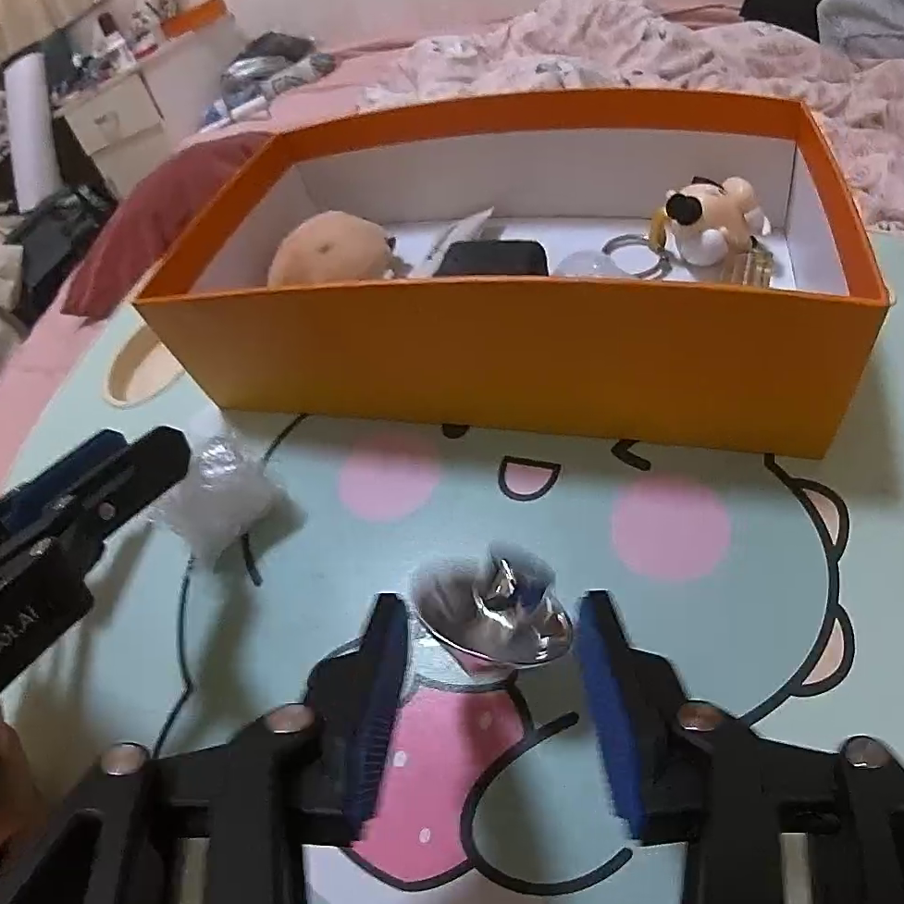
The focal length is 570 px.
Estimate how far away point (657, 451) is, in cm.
17.5
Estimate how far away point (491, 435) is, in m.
0.192
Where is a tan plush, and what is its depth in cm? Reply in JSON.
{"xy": [335, 244], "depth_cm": 22.4}
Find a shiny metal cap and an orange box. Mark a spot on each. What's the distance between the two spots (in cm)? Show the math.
Shiny metal cap: at (494, 612), depth ≈ 11.6 cm
Orange box: at (664, 362), depth ≈ 14.3 cm
Gap in the image plane ≈ 7.3 cm
Depth gap = 14.3 − 11.6 = 2.7 cm
Straight-line distance = √(gap in the image plane² + depth gap²) = √(7.3² + 2.7²) = 7.8 cm
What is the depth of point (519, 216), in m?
0.253
